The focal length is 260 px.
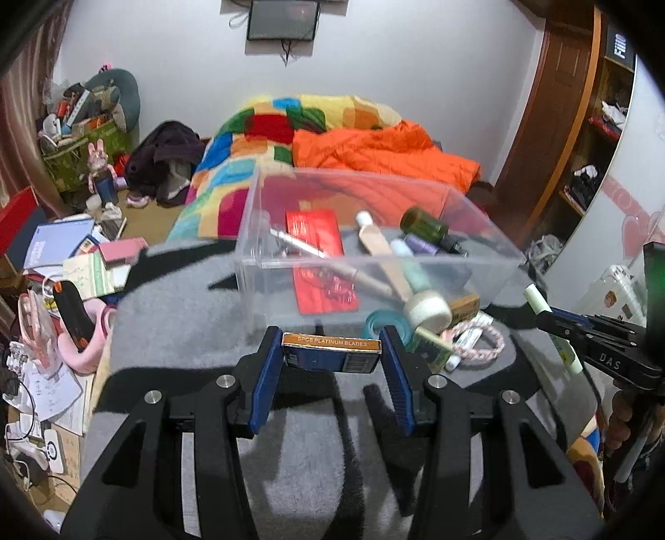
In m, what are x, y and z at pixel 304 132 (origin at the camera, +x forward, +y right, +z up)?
(0.694, -0.085, 0.411)

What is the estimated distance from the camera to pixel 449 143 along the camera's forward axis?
71.61 inches

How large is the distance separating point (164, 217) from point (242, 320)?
0.727 metres

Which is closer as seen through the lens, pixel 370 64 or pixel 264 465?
pixel 264 465

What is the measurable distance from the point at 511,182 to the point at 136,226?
2697mm

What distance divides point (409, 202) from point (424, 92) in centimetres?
175.4

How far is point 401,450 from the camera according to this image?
13.4 cm

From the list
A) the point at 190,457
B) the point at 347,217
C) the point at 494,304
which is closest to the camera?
the point at 190,457

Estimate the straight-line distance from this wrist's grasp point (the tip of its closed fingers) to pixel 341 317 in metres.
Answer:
0.076

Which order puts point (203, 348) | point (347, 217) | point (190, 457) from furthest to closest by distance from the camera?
point (347, 217)
point (203, 348)
point (190, 457)

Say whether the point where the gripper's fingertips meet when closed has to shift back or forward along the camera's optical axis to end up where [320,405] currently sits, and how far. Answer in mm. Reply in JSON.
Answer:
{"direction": "forward", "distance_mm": 26}

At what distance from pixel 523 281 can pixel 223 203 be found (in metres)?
0.533

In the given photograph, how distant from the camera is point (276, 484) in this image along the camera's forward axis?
110 mm

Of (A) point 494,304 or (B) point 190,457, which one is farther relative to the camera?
(A) point 494,304

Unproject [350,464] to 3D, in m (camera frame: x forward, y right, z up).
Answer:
(0.126, 0.011, -0.123)

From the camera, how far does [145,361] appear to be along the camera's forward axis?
0.146m

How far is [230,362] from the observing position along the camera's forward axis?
16.7cm

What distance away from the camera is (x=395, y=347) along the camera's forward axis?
0.317ft

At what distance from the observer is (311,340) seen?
0.112 metres

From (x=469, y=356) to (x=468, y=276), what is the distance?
0.068 meters

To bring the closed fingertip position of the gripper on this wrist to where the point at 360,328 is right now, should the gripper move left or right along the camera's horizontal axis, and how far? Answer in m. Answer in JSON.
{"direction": "right", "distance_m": 0.024}

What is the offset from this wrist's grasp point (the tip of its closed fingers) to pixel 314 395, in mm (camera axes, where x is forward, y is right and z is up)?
(31, -12, -53)

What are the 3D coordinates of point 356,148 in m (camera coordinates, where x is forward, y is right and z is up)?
(0.571, 0.058, 0.291)

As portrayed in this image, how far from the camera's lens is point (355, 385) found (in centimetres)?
17.1

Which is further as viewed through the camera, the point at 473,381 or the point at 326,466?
the point at 473,381

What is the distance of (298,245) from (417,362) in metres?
0.176

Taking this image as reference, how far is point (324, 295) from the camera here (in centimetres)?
18.1
